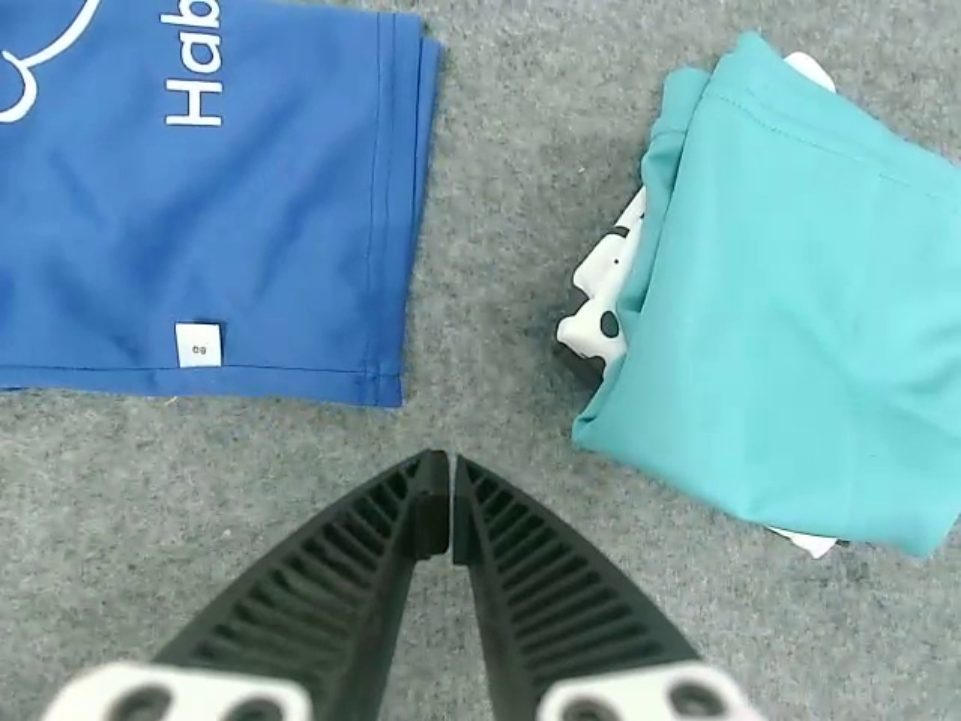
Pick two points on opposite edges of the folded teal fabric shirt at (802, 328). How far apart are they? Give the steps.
Physical size ≈ 16.1 cm
Opposite edges: (753, 522), (859, 110)
Size in the image = √((859 - 753)² + (522 - 110)²) = 425 px
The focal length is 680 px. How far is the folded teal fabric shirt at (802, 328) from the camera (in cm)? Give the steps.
Distance = focal length × physical size / size in the image = 680 × 16.1 / 425 = 25.8 cm
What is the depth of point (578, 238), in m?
0.292
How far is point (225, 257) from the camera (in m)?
0.246
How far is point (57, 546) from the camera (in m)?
0.235
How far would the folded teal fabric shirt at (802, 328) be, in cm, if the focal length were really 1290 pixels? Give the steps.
Distance = focal length × physical size / size in the image = 1290 × 16.1 / 425 = 48.9 cm
